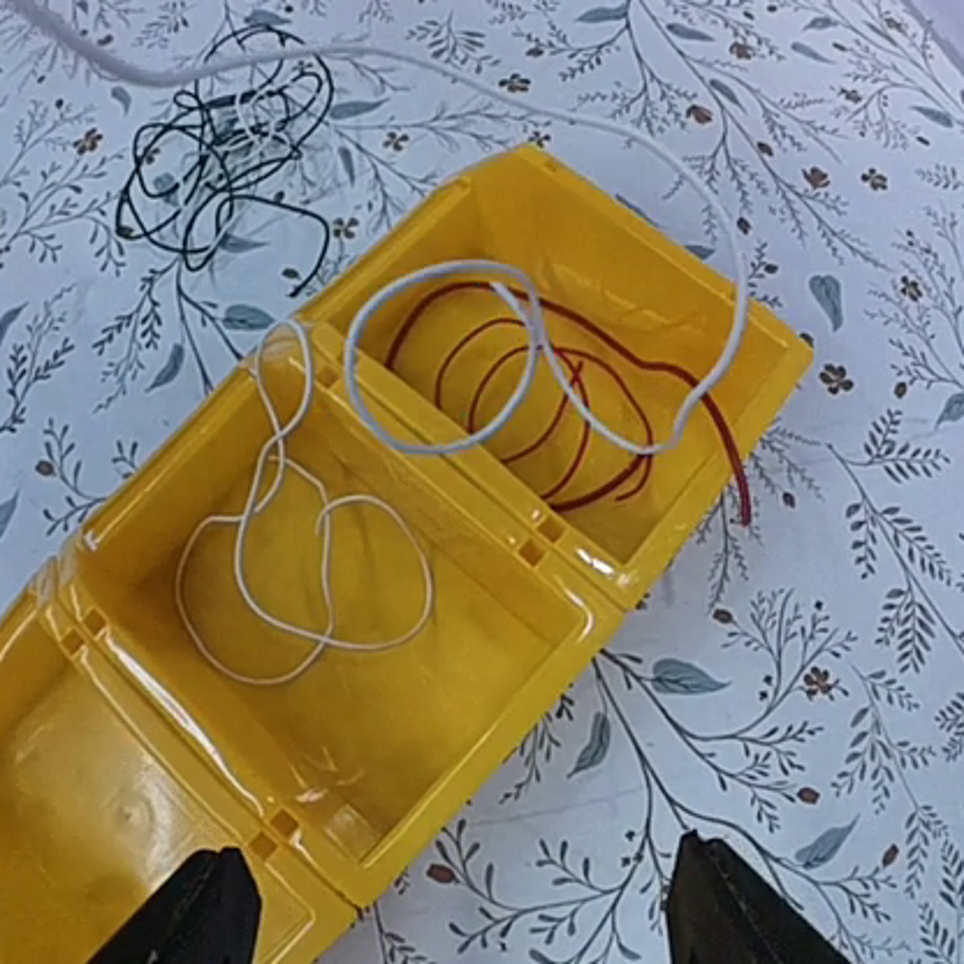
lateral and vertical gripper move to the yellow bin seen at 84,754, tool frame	left 0.151m, down 0.140m
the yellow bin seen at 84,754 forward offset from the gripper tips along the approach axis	0.155m
